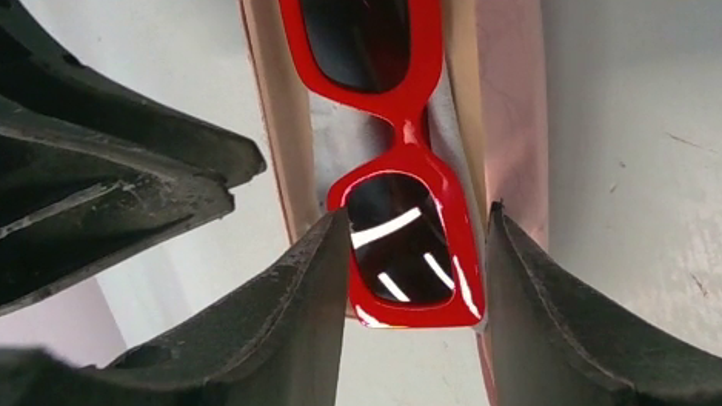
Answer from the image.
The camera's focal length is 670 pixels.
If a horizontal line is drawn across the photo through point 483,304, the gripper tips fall above it.
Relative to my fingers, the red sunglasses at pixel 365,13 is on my left.
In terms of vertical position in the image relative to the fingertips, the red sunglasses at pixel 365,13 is further up.
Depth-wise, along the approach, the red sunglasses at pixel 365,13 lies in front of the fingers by 5.1 cm.
